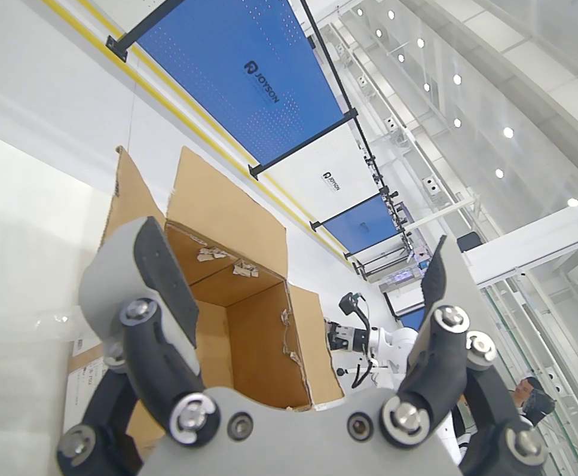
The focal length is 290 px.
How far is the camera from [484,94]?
759.6 centimetres

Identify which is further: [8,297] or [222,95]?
[222,95]

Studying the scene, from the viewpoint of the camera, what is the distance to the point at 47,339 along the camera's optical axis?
0.331 meters

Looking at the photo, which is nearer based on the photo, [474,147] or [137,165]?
[137,165]

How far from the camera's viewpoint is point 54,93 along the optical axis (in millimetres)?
1196

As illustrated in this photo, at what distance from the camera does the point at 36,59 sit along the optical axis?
3.851 ft

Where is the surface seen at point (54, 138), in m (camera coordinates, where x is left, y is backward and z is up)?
(0.940, -1.119, 0.398)

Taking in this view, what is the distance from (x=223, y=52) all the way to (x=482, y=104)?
8843 millimetres

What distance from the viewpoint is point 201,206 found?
0.424 metres

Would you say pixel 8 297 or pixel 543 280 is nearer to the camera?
pixel 8 297

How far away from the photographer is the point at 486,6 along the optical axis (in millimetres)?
7111

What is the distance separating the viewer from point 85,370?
12.65 inches

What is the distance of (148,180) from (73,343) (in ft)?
4.344

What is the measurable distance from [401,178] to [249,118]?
7.297 metres

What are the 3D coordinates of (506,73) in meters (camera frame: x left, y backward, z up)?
(-5.726, -6.810, 4.352)

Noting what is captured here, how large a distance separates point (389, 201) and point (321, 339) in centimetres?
354.0

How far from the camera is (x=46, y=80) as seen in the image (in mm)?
1179

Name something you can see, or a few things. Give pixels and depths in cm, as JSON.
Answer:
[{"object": "box", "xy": [236, 280], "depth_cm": 55.0}]
